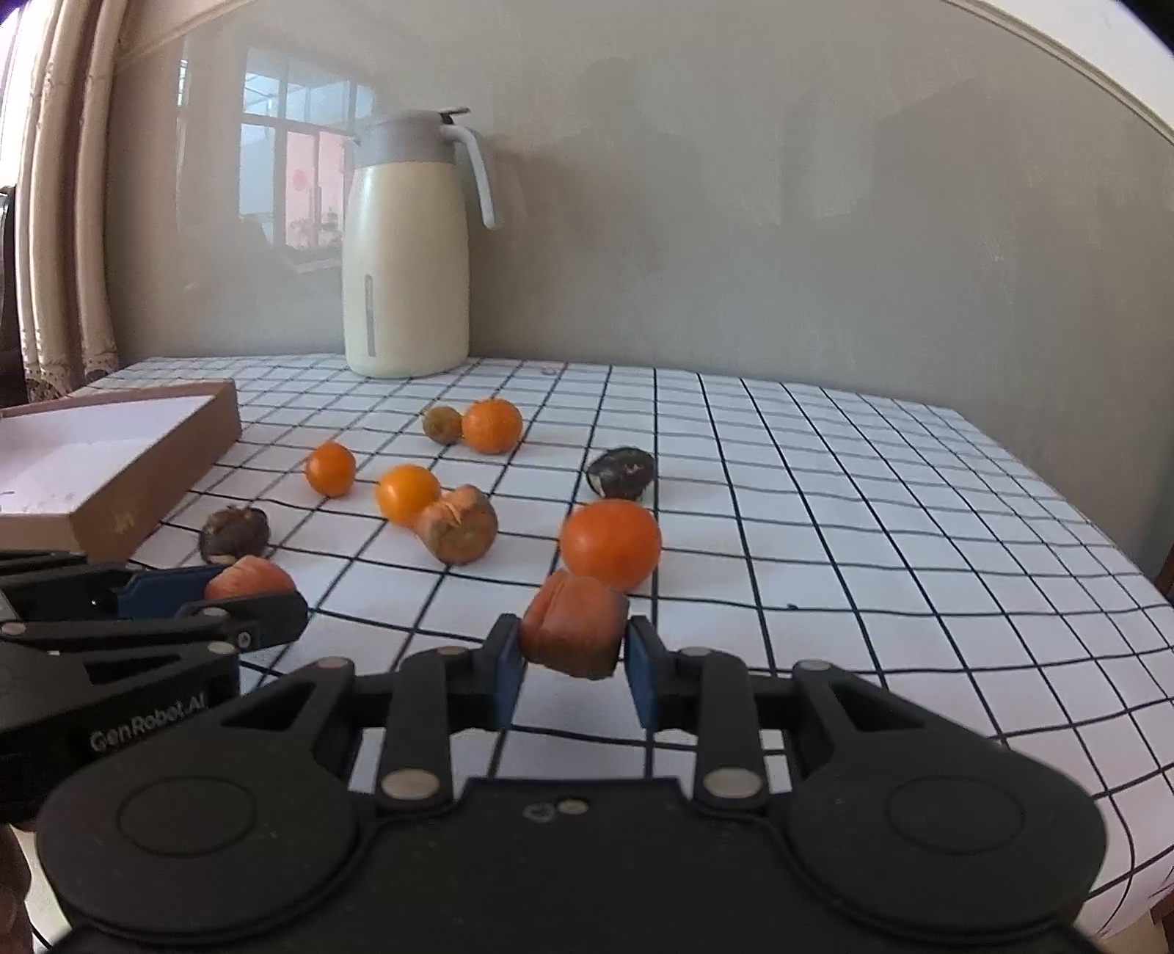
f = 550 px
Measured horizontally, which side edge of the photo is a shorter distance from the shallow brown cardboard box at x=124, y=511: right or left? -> Left
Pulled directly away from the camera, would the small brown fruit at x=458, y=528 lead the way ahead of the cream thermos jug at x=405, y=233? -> No
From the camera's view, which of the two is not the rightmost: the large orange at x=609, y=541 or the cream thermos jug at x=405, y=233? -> The cream thermos jug
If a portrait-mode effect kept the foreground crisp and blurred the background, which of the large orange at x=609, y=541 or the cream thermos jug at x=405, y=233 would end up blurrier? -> The cream thermos jug
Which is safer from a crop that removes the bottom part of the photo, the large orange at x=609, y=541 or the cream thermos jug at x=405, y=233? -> The cream thermos jug
